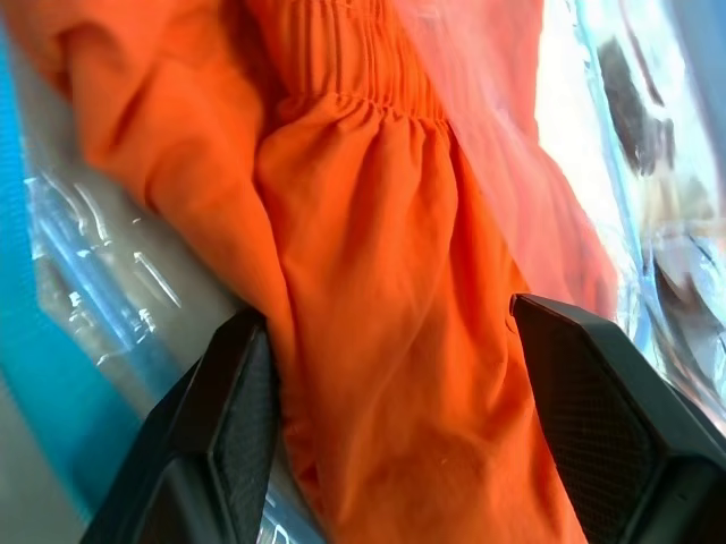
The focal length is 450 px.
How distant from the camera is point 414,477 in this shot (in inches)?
3.82

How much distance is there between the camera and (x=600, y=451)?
2.72 inches

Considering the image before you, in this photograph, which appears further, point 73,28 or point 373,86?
point 373,86

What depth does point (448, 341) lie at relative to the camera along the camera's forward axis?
10.6 centimetres

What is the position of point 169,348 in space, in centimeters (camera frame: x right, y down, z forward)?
(-3.6, 1.5, 8.6)

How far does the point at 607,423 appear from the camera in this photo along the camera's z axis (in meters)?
0.067

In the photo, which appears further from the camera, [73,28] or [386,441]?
[386,441]

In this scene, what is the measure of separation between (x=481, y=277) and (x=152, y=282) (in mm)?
80

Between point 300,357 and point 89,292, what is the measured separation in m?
0.040

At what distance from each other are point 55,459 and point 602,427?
90 mm

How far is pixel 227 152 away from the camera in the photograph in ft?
0.269

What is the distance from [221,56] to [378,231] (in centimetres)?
4.9

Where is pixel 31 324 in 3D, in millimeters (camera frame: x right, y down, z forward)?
(-55, 9, 75)

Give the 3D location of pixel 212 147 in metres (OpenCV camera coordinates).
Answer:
(-0.025, -0.022, 0.079)

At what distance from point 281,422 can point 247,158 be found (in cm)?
5.4

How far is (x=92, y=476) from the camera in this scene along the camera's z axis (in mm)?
77

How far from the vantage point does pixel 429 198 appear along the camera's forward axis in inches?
4.28

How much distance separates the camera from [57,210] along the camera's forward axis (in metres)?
0.079

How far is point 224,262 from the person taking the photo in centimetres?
8.0

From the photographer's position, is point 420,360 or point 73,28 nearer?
point 73,28
